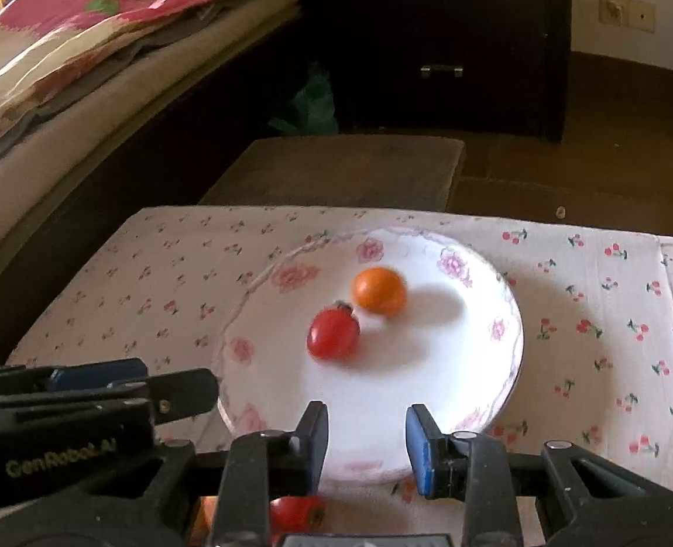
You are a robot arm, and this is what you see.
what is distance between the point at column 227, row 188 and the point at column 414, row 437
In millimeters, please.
The distance is about 437mm.
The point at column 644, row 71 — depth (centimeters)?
Approximately 93.6cm.
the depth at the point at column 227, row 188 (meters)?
Depth: 0.497m.
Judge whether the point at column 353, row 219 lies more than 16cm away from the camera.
yes
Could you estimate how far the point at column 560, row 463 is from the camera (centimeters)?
7.4cm, roughly.
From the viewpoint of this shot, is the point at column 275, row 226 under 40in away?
yes
